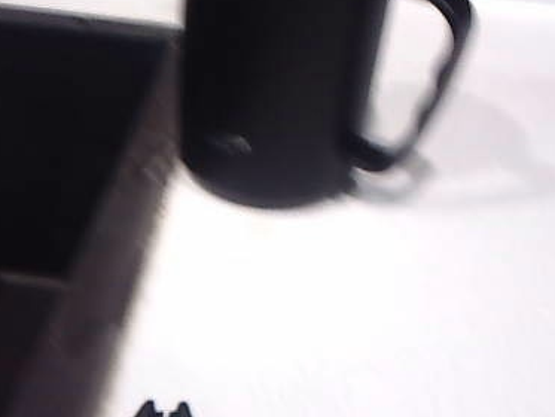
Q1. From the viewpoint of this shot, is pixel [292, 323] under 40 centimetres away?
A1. yep

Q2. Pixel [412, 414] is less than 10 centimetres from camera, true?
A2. nope

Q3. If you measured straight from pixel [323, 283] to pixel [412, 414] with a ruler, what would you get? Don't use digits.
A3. six centimetres

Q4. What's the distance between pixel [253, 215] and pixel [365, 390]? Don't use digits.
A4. nine centimetres

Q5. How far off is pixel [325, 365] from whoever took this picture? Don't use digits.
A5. twenty-three centimetres

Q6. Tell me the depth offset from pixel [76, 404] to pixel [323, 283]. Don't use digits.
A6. six centimetres

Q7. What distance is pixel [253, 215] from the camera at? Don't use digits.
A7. twenty-eight centimetres

